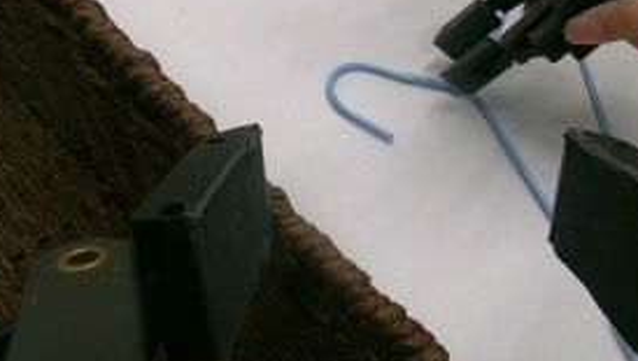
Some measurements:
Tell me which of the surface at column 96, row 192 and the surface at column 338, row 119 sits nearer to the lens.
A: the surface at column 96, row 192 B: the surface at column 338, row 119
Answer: A
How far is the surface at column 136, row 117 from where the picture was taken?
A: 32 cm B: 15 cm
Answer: B
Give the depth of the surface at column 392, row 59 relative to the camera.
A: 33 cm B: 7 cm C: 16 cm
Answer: A
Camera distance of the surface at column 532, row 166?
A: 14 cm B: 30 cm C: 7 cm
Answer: B
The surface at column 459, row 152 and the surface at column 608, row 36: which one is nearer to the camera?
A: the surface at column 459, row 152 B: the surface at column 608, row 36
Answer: B
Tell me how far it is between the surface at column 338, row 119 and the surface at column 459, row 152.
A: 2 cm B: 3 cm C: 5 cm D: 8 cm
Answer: D
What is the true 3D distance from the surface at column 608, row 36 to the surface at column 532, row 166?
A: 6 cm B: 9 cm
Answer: B
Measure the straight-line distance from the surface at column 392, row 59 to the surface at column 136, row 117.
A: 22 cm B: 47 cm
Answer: A
